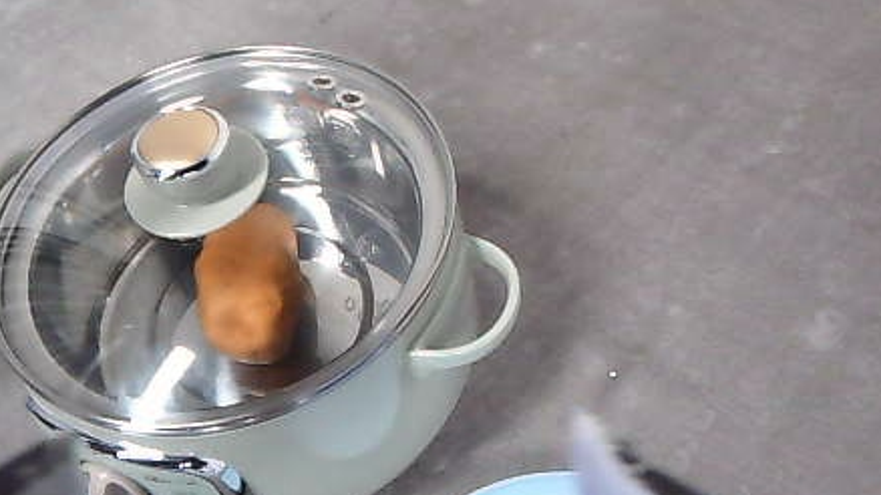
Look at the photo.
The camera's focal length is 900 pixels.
TCP approach offset of the potato at (252, 286) (centimetres) = 32
the steamer at (278, 415) side-to-side offset from the gripper axis (centimetres; count right as positive) = -2
the potato at (252, 286) offset from gripper (L/R) (centimetres; positive means right) = -4
the steamer at (278, 415) forward distance from tips along the tool axis (centimetres) = 23
